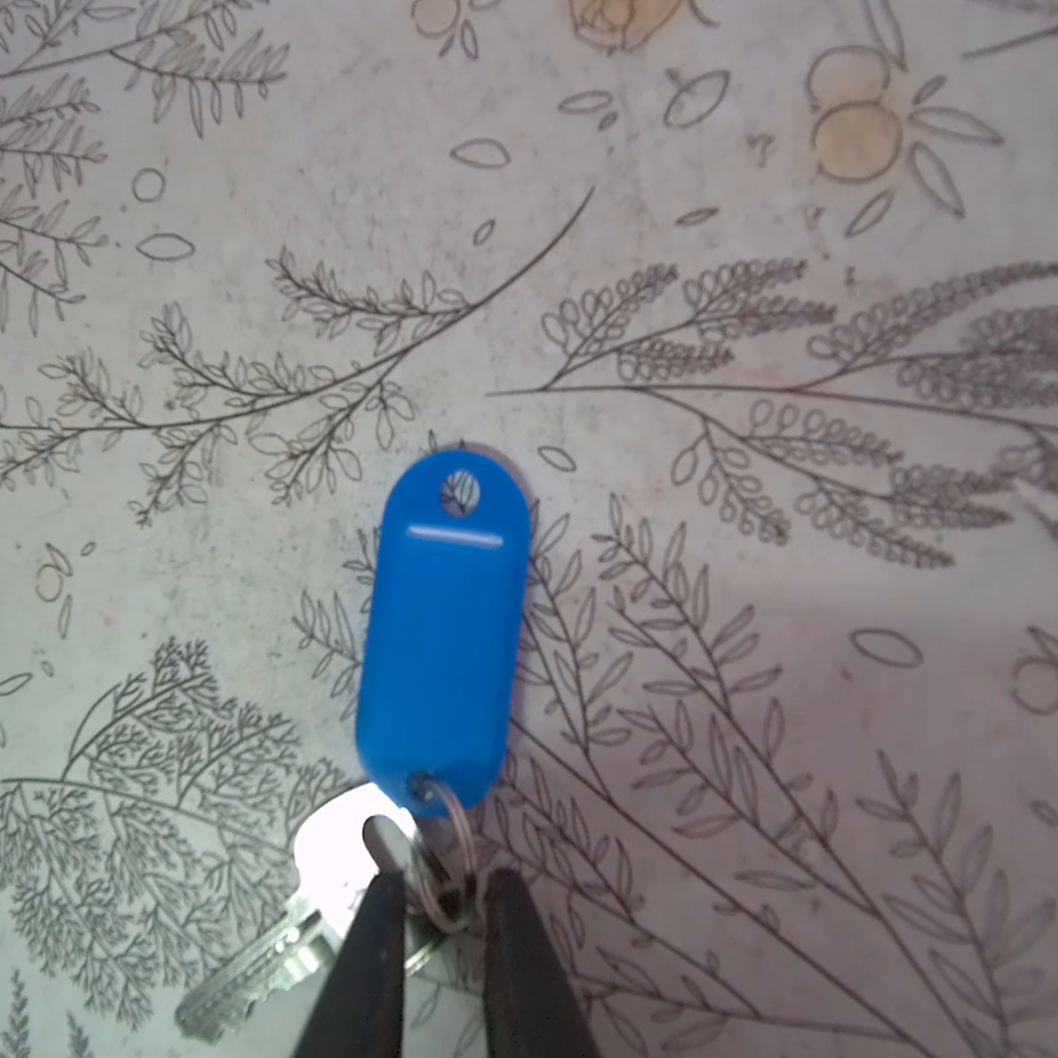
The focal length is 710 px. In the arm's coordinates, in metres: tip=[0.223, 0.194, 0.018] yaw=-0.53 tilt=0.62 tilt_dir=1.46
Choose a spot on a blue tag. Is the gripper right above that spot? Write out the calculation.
Blue tag: at (453, 563)
Where the gripper would land: (451, 895)
Gap right in the picture ≈ 0.002 m
Gap up in the picture ≈ 0.044 m
Picture right, in the arm's axes = (cos(yaw), sin(yaw)) = (cos(-0.53), sin(-0.53)) = (0.863, -0.506)
Picture up, in the arm's axes = (-sin(yaw), cos(yaw)) = (0.506, 0.863)
Move = gap right × picture right + gap up × picture up = 0.002 × (0.863, -0.506) + 0.044 × (0.506, 0.863) = (0.024, 0.037) m
Target = tip + move = (0.223, 0.194) + (0.024, 0.037) = (0.247, 0.231) m
Distance to move = √(0.024² + 0.037²) = 0.044 m
Lined up (within 0.02 m)? 0.044 ≥ 0.02, so no
